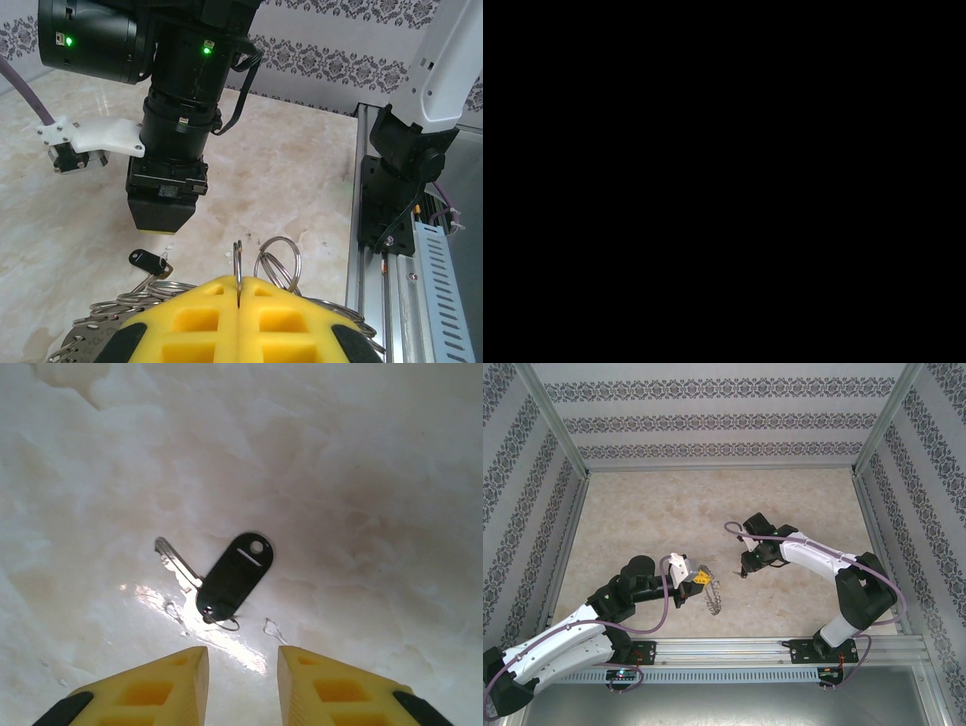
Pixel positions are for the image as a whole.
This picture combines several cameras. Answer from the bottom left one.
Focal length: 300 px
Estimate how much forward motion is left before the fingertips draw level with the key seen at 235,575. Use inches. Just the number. 2.2
